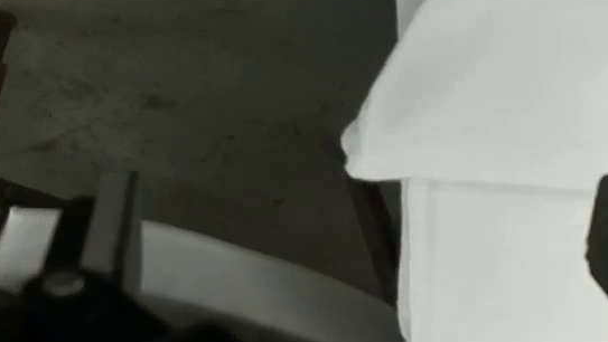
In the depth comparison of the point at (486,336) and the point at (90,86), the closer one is the point at (486,336).
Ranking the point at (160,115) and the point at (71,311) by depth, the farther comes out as the point at (160,115).
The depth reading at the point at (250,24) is 0.99 m.
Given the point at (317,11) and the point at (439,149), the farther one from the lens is the point at (317,11).
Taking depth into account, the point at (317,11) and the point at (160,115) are 0.24 m apart.
